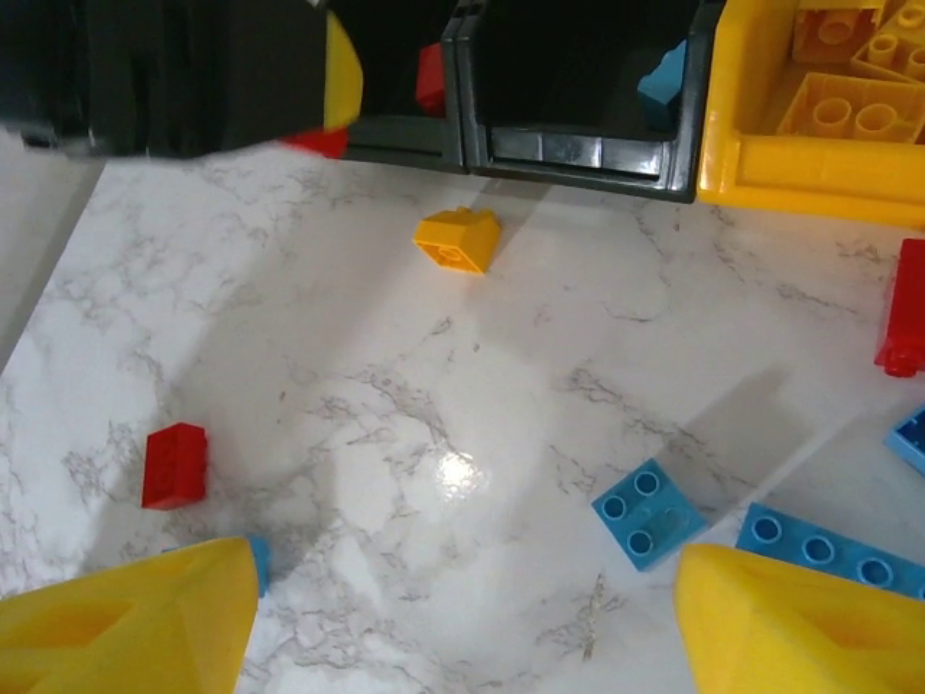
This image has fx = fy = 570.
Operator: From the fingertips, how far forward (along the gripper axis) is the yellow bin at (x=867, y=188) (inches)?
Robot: 5.8 inches
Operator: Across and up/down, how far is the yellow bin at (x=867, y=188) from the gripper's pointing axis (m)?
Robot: right: 0.149 metres, up: 0.039 metres
